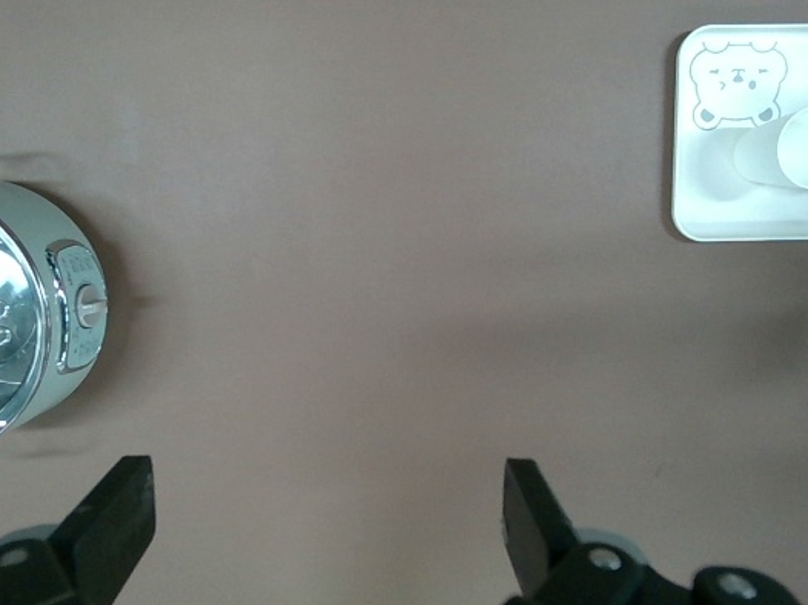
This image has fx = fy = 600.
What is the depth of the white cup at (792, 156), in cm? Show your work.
Physical span: about 6.5 cm
Opposite edges: (792, 115), (792, 186)
Apparent span = 186 - 115 = 71 px
Distance = focal length * physical span / apparent span = 600 * 6.5 / 71 = 54.9 cm
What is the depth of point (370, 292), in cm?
63.3
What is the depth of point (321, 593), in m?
0.666
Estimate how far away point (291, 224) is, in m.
0.625
